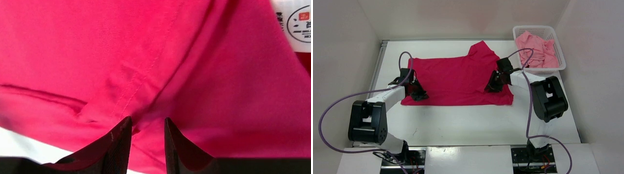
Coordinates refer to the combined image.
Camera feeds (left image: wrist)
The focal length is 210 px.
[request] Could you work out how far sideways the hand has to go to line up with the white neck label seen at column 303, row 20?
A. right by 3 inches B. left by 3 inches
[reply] A
